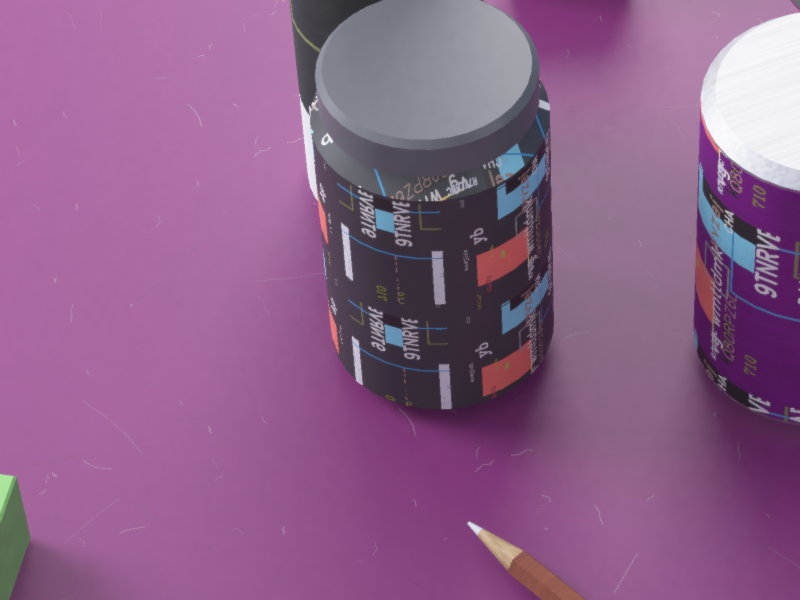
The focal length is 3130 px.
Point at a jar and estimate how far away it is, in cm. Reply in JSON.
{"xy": [435, 200], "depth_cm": 88.4}
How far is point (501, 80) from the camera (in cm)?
88.6
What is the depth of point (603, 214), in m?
1.012
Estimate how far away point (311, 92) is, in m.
0.980
